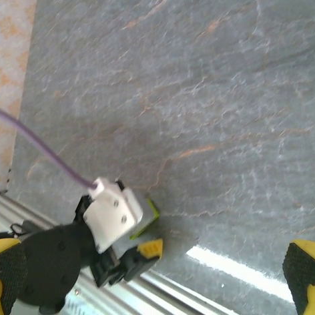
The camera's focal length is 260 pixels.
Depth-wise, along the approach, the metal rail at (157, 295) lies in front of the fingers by 17.8 cm.
